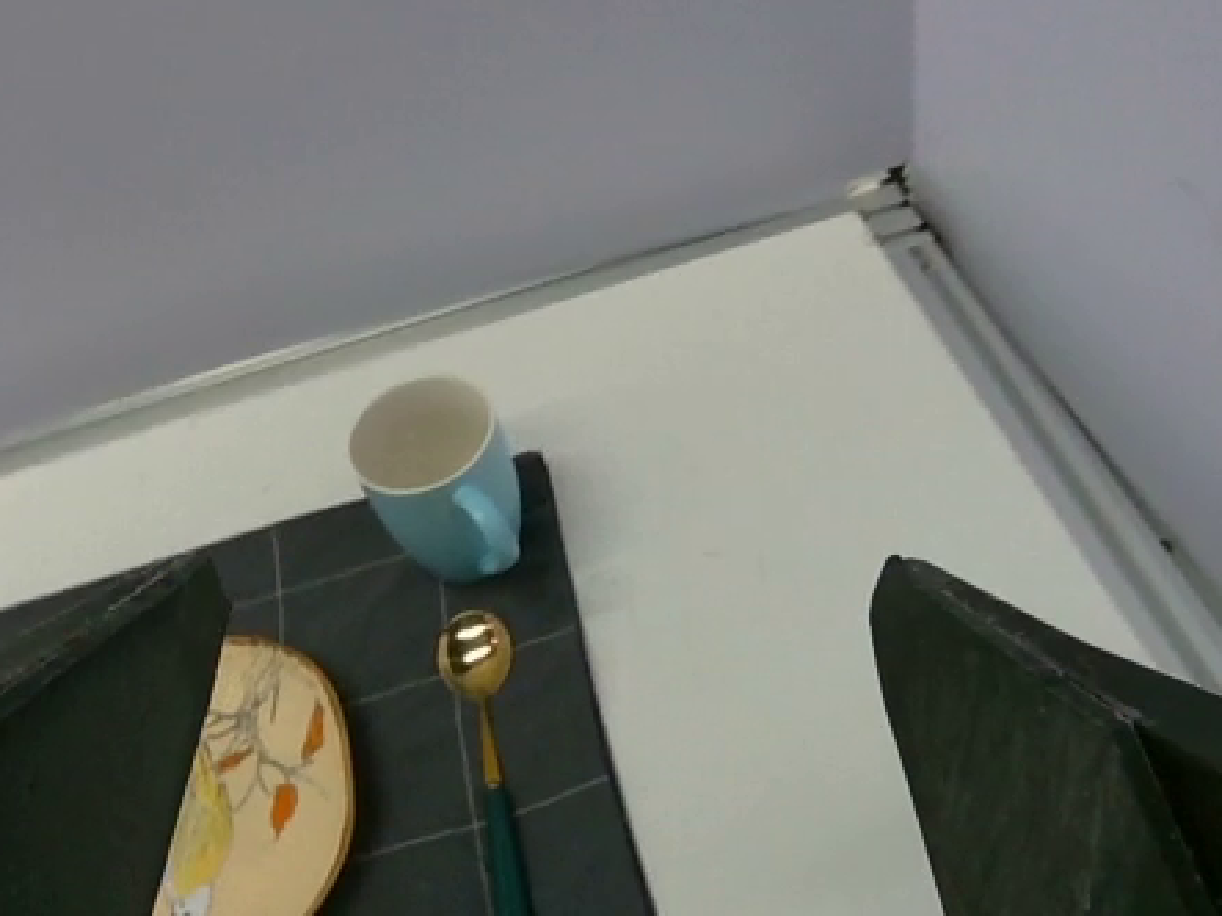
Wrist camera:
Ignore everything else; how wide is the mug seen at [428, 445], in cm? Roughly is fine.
8 centimeters
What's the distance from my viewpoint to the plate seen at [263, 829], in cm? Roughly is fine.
54 centimeters
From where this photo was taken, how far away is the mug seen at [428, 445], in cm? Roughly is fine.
59 centimeters
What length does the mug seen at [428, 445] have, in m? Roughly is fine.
0.11 meters
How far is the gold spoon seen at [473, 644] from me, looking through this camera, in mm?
570 millimeters
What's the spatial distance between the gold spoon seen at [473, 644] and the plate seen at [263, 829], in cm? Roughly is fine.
14 centimeters
